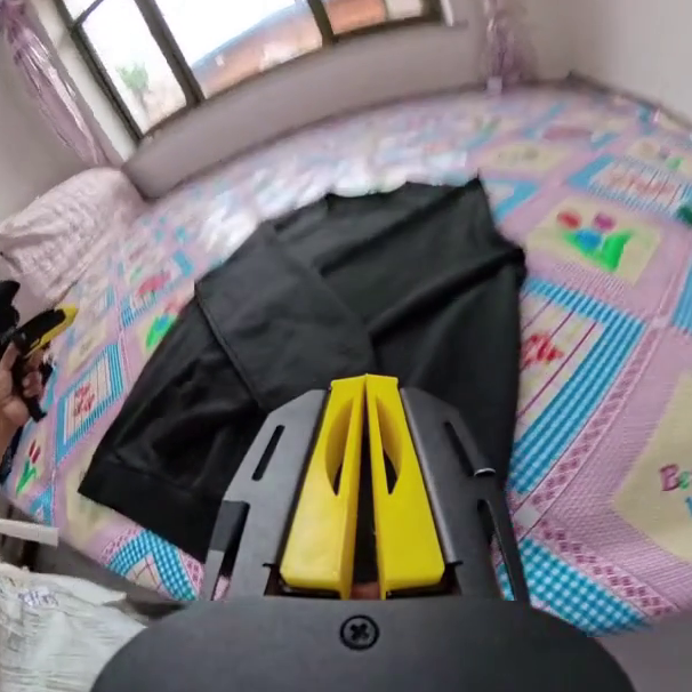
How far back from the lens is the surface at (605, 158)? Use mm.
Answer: 578 millimetres
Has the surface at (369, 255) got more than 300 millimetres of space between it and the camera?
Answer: yes
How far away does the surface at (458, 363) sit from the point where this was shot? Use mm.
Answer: 337 millimetres
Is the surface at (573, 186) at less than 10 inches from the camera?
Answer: no
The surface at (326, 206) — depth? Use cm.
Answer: 73.8 centimetres
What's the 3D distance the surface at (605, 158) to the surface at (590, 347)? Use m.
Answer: 0.677 metres
